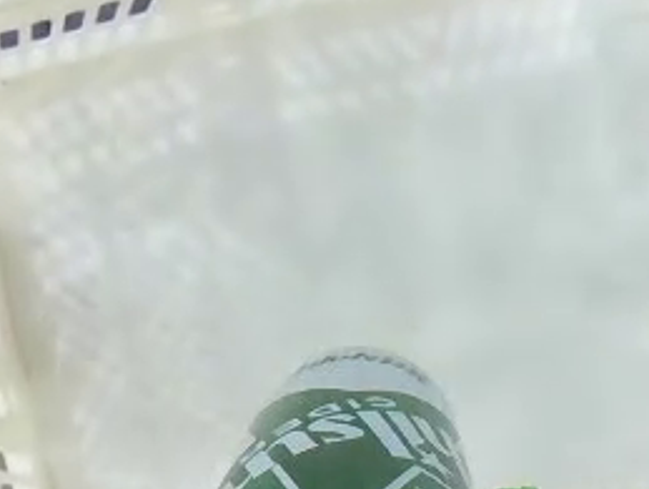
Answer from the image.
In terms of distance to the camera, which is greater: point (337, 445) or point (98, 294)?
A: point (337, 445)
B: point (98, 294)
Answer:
B: point (98, 294)
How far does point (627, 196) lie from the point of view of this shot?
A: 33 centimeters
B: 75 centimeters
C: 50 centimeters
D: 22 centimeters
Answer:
A: 33 centimeters
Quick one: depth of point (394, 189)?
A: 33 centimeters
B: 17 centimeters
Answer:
A: 33 centimeters
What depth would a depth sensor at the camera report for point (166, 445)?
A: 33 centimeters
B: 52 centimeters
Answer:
A: 33 centimeters
